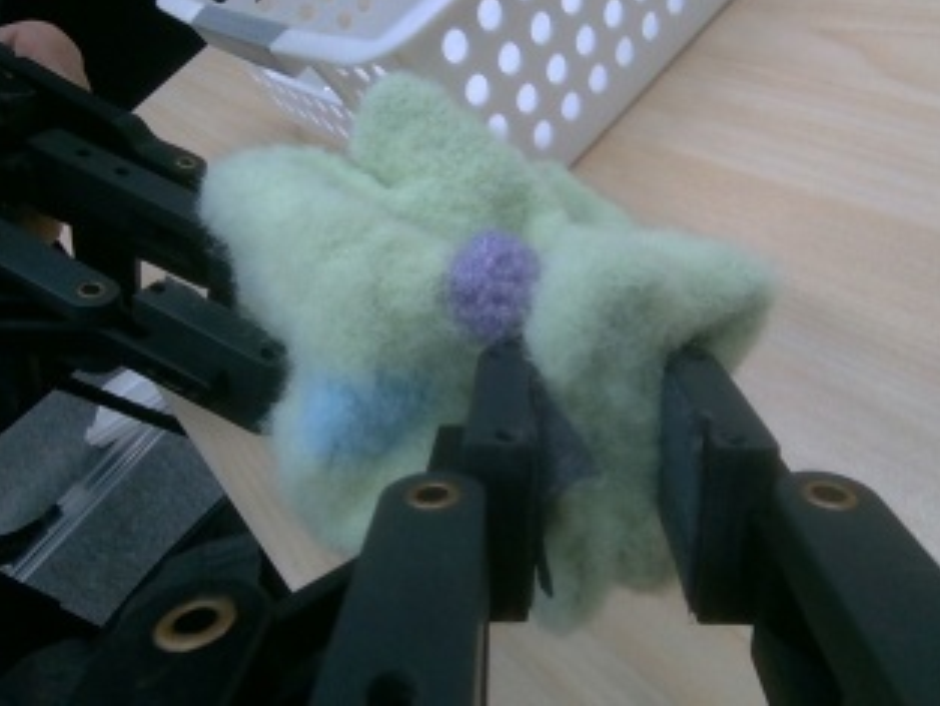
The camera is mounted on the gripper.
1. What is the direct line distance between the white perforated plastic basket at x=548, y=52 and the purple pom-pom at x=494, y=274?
14.8 centimeters
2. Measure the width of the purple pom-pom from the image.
1.2 centimeters
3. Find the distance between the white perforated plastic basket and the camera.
21.0 centimeters
